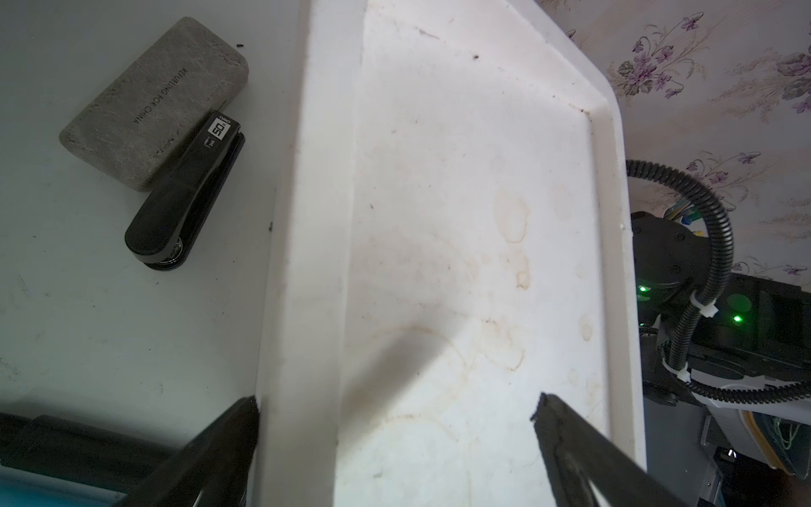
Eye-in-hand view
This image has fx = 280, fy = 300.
Input: Which one's closer to the fingers, the grey case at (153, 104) or the black stapler?
Output: the black stapler
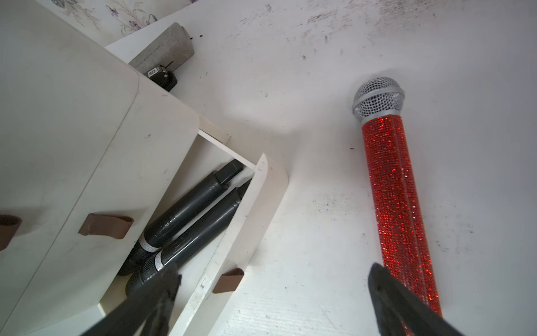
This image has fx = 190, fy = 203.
Input: Which one's closer to the fingers, the red glitter microphone at (398, 204) or the grey block at (165, 49)?
Output: the red glitter microphone
